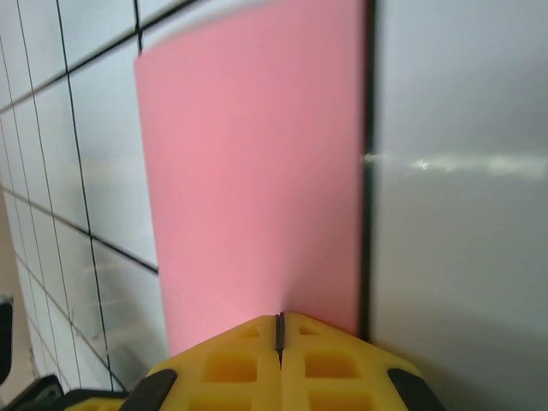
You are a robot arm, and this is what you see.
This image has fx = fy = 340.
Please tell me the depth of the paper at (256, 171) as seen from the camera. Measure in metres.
0.095 meters
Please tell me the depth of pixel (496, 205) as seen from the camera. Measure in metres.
0.055 meters
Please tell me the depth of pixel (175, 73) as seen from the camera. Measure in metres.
0.116 meters
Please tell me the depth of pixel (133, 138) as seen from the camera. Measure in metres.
0.149 meters
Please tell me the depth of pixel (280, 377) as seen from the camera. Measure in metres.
0.062 meters
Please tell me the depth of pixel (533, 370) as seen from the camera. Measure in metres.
0.055 meters
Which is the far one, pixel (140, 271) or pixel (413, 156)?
pixel (140, 271)
